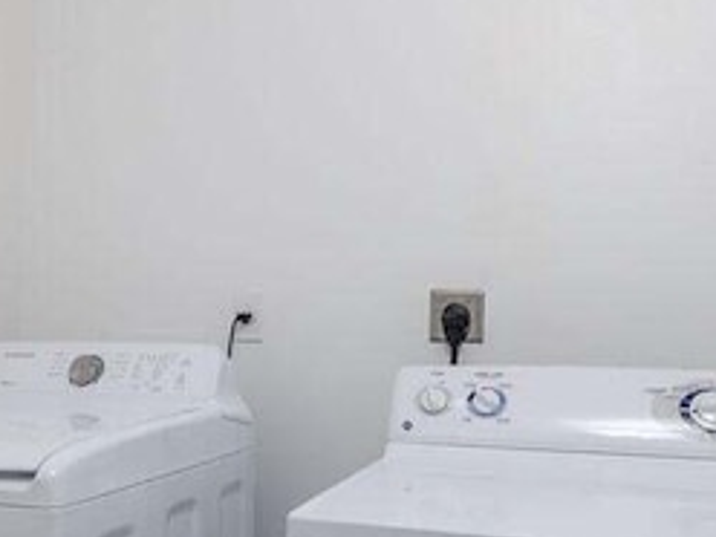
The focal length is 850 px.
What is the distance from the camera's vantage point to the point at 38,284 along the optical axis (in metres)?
2.11

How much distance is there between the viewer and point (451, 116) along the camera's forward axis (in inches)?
73.5

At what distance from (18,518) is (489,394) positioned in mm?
815

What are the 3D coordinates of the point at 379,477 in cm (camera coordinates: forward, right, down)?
(135, 3, 34)

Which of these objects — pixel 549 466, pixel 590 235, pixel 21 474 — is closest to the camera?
pixel 21 474

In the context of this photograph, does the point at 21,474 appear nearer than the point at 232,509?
Yes

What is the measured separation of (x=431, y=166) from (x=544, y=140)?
23 cm

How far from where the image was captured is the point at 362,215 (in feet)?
6.21

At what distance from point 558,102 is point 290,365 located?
0.79 metres

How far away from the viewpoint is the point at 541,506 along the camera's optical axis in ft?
3.82

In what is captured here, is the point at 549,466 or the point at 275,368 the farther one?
the point at 275,368

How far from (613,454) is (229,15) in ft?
4.23

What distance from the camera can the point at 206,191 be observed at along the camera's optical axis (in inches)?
78.3

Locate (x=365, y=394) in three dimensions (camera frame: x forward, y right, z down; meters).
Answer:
(1.86, 0.01, 0.28)

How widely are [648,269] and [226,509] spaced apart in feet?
3.12

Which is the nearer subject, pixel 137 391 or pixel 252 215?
pixel 137 391

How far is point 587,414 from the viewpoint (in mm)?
1461

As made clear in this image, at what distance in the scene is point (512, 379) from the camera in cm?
153

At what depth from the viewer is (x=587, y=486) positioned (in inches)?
53.0

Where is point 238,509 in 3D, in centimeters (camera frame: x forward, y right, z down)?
(162, -24, 47)

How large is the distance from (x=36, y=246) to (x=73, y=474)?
115cm

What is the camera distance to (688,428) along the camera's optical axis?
55.7 inches

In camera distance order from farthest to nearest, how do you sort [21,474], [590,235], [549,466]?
[590,235], [549,466], [21,474]
